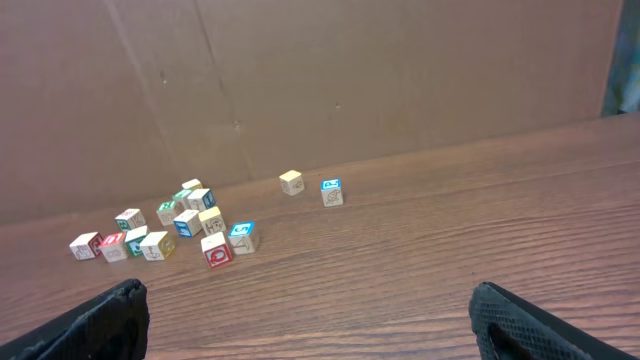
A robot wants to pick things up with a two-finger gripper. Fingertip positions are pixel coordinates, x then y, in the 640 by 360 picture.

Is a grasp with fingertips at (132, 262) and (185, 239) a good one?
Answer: Yes

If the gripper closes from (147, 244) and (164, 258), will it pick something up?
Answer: No

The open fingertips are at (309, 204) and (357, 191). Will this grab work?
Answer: Yes

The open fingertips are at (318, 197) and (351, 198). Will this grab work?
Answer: Yes

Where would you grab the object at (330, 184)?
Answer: [[310, 202], [358, 194]]

